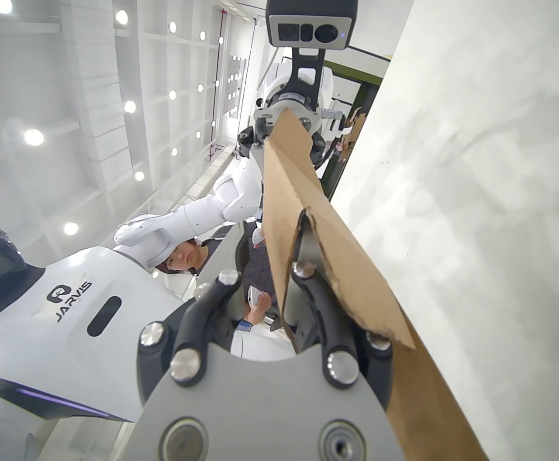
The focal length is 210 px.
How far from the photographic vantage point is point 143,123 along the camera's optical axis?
4623 millimetres

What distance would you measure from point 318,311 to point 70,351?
40.9 cm

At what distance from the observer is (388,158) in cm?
40.8

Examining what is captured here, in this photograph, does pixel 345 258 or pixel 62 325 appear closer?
pixel 345 258

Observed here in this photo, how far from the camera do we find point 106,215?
442.0 cm

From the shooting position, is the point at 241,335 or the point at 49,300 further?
the point at 241,335

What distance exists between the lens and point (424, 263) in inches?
10.44

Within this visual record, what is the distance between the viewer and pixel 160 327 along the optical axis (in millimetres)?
69

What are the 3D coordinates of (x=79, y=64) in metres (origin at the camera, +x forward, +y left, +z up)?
(3.294, 3.356, 2.651)

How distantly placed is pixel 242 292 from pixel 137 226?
1.818 feet

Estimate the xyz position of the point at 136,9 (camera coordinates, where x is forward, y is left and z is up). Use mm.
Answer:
(3590, 2571, 3944)

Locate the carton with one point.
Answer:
(282, 204)

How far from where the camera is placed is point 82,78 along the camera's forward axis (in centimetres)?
342.3

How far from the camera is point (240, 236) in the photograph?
0.359 ft

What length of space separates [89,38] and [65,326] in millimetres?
5353

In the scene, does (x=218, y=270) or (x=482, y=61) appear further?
(x=482, y=61)

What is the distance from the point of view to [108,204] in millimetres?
4359

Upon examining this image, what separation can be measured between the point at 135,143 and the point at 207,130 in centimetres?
277.1
